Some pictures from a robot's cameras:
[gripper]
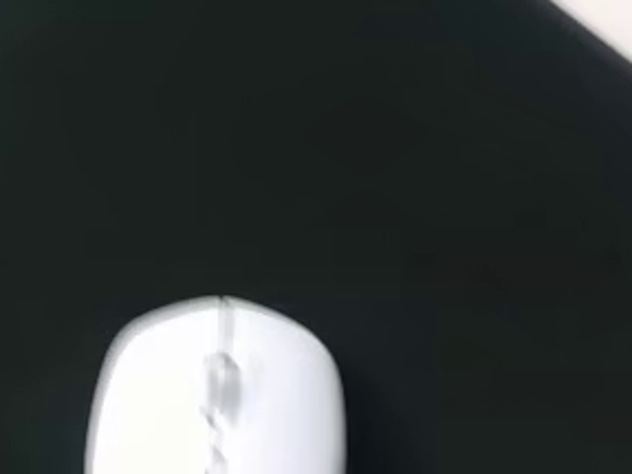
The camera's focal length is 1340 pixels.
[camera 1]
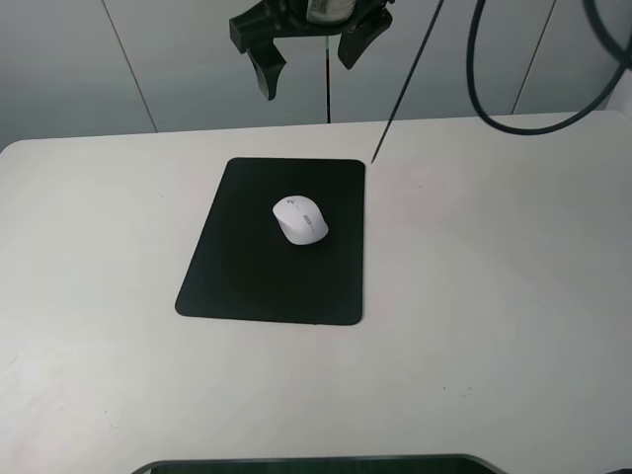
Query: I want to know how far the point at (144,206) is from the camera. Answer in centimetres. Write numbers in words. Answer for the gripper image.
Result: thirty-six centimetres
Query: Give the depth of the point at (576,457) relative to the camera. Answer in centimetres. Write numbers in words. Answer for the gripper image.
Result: thirty-six centimetres
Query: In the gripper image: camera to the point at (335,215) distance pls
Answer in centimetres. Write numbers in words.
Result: thirty-six centimetres
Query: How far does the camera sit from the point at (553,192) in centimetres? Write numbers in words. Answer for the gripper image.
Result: thirty-six centimetres
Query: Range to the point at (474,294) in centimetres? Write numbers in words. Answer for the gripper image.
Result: thirty-six centimetres
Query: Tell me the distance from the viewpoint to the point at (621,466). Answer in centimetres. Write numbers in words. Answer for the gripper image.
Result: thirty-six centimetres
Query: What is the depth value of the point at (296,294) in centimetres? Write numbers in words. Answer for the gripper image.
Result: thirty-six centimetres
